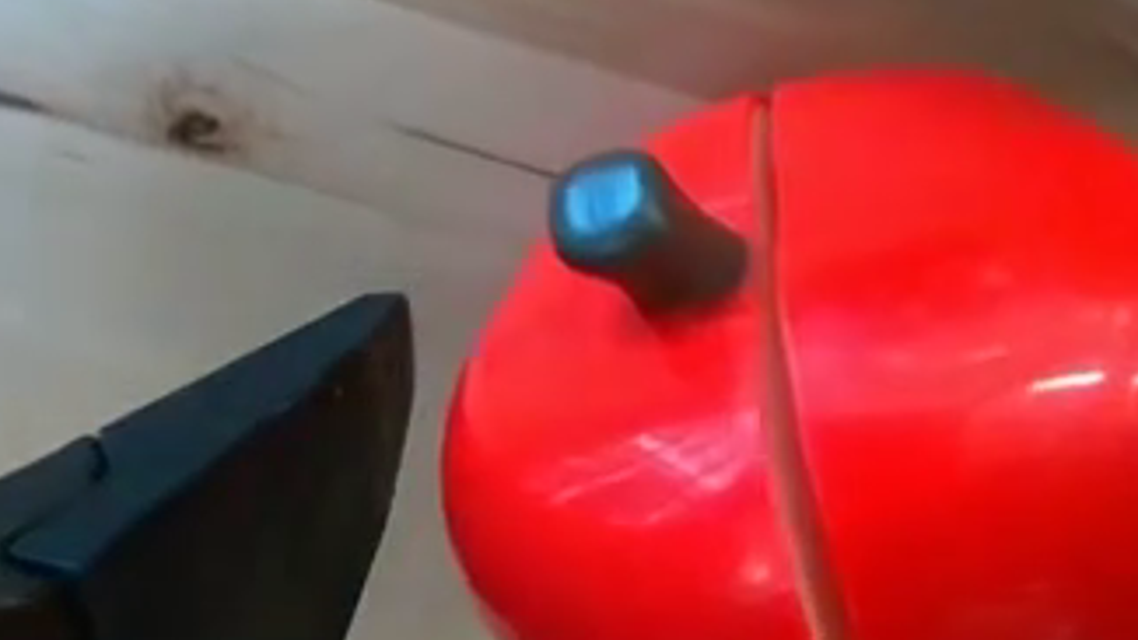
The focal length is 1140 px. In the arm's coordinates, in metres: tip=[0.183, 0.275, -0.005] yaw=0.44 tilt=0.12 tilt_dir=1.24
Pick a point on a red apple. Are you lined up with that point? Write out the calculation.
Red apple: at (852, 431)
Where the gripper would land: (817, 354)
Gap right in the picture ≈ -0.005 m, ignoring height (the point only appears right of the landing spot because of the viewpoint)
Gap up in the picture ≈ 0.011 m, ignoring height (the point only appears below the landing spot because of the viewpoint)
Picture right, in the arm's axes = (cos(yaw), sin(yaw)) = (cos(0.44), sin(0.44)) = (0.905, 0.426)
Picture up, in the arm's axes = (-sin(yaw), cos(yaw)) = (-0.426, 0.905)
Move = gap right × picture right + gap up × picture up = -0.005 × (0.905, 0.426) + 0.011 × (-0.426, 0.905) = (-0.009, 0.008) m
Target = tip + move = (0.183, 0.275) + (-0.009, 0.008) = (0.174, 0.283) m
Length of the move = √((-0.009)² + 0.008²) = 0.012 m
Lined up (within 0.02 m)? 0.012 < 0.02, so yes
